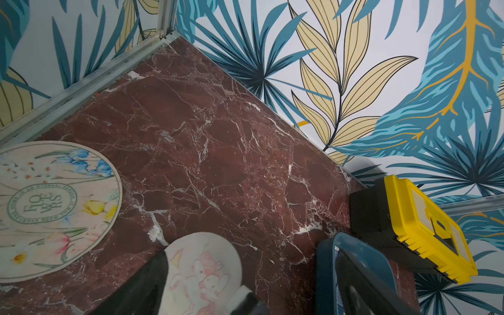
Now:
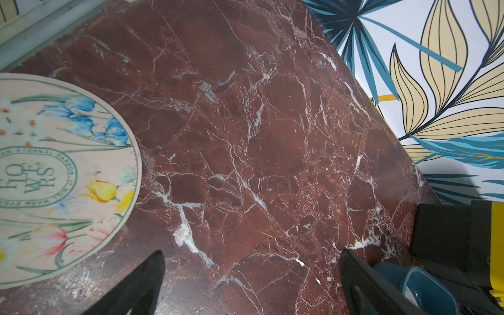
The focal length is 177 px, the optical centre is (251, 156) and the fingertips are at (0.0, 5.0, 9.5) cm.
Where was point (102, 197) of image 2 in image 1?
[95, 211]
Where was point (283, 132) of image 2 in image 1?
[225, 155]
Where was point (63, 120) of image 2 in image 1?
[67, 165]
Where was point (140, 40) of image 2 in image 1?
[118, 112]
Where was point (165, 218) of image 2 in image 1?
[141, 222]
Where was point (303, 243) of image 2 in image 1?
[253, 232]
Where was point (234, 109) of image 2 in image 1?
[186, 144]
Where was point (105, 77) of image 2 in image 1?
[95, 136]
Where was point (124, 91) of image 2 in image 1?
[108, 142]
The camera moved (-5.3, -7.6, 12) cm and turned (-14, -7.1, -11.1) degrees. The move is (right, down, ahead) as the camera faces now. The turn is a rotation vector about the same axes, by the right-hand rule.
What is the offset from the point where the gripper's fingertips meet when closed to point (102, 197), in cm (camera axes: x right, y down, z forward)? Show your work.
In image 1: (95, 211)
Lens distortion: small
Without the rotation = (95, 211) rotated by (14, 7.1, 11.1) degrees = (130, 138)
Disparity in y = 138 - 197 = -59 px
Pixels from centre = 138 - 156 = -18 px
Depth = (focal length · move down - pixels from centre · move ahead) / disparity = (177 · (-7.6) - (-18) · 12) / (-59) = (-1345.2 - (-216)) / (-59) = -1129.2 / (-59) = 19.1 cm
Right of the camera ≈ -16.1 cm
Down from the camera ≈ 4.2 cm
From the fingertips = (right, down, depth) - fingertips = (-16.1, 4.2, 19.1) - (0.0, 5.0, 9.5) = (-16.1, -0.8, 9.6) cm
Between the fingers? no
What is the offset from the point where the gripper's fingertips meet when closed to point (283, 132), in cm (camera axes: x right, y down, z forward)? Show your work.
In image 1: (225, 155)
Lens distortion: small
Without the rotation = (225, 155) rotated by (14, 7.1, 11.1) degrees = (252, 108)
Disparity in x = 252 - 283 = -31 px
Pixels from centre = 252 - 251 = 1 px
Depth = (focal length · move right - pixels from centre · move ahead) / disparity = (177 · (-5.3) - 1 · 12) / (-31) = (-938.1 - 12) / (-31) = -950.1 / (-31) = 30.6 cm
Right of the camera ≈ 5.5 cm
Down from the camera ≈ -3.9 cm
From the fingertips = (right, down, depth) - fingertips = (5.5, -3.9, 30.6) - (0.0, 5.0, 9.5) = (5.5, -8.9, 21.1) cm
Between the fingers? no
